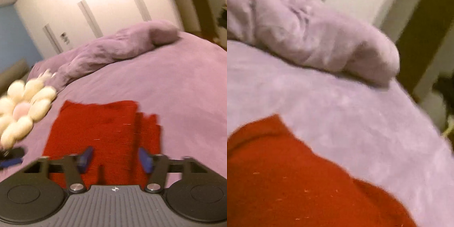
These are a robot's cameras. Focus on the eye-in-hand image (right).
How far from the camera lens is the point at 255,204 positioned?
0.698ft

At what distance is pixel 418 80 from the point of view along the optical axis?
3.274m

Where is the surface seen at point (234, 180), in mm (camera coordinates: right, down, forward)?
(-89, 56, 236)

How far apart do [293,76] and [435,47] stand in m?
2.788

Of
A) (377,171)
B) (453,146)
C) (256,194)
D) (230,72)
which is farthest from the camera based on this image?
(453,146)

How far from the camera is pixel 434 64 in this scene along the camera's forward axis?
122.49 inches

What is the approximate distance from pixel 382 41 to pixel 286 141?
27.15 inches

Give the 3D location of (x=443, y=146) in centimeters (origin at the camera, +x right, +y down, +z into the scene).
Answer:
(29.9, 8.1, 82.4)

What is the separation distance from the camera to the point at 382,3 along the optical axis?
207.8 cm

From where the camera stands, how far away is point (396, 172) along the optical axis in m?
0.554

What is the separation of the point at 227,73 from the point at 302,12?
0.394 m

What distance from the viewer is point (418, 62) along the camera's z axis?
338.0 centimetres

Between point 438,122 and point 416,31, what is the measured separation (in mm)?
1708

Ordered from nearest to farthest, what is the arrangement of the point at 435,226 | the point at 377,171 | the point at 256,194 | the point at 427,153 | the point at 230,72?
the point at 256,194, the point at 435,226, the point at 377,171, the point at 230,72, the point at 427,153

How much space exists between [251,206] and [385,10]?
2.114 m

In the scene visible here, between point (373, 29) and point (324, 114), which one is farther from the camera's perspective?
point (373, 29)

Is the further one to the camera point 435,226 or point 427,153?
point 427,153

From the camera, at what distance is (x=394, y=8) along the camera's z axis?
12.300ft

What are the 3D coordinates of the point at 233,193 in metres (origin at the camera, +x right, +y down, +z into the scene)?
(-0.087, 0.064, 0.228)

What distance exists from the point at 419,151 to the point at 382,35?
40.3cm

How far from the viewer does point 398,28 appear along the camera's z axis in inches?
152.26

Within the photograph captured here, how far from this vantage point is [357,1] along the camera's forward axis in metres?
2.040

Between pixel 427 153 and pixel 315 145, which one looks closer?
pixel 315 145
